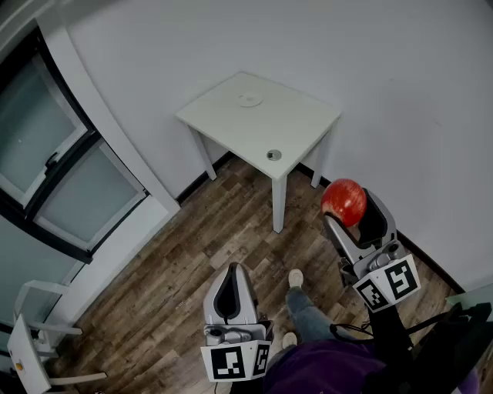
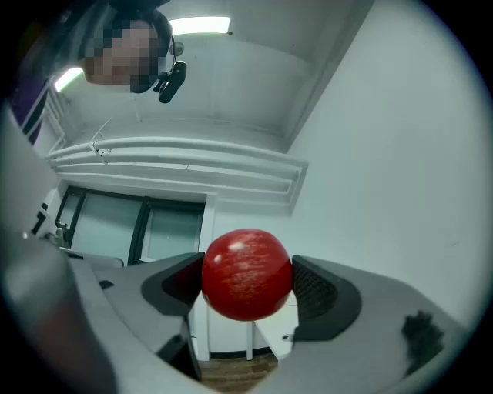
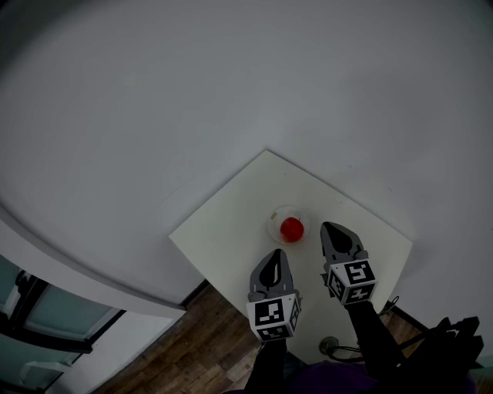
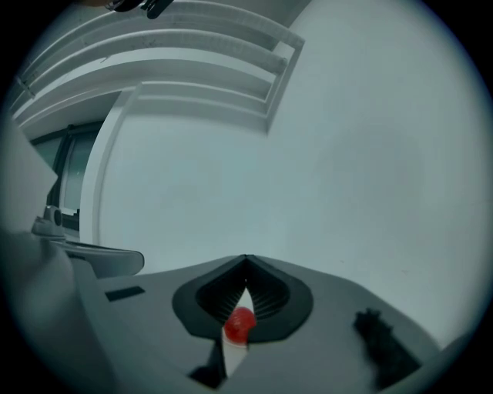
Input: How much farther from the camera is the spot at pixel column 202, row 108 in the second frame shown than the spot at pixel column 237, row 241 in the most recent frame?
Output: 1.02 meters.
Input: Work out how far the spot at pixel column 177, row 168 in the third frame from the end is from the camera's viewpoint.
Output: Roughly 1.22 meters.
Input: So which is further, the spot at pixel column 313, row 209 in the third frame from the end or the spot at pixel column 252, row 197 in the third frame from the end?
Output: The spot at pixel column 252, row 197 in the third frame from the end.
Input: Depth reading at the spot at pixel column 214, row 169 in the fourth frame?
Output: Roughly 0.59 meters.
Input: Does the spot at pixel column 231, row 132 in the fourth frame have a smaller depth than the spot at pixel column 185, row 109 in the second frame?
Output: Yes.
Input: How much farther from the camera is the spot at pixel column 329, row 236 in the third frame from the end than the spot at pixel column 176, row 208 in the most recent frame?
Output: 0.30 meters.
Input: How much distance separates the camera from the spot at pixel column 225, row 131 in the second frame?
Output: Roughly 1.78 meters.
